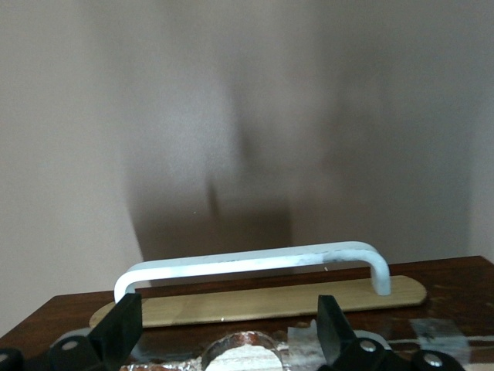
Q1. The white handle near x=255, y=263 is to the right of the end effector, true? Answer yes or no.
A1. yes

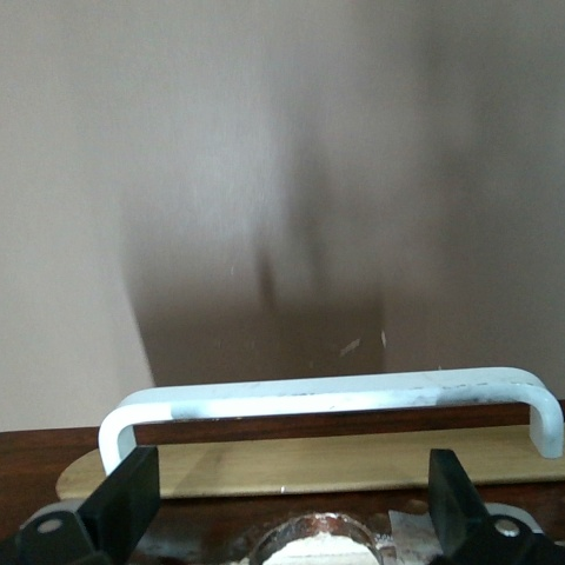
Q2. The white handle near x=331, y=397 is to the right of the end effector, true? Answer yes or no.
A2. yes

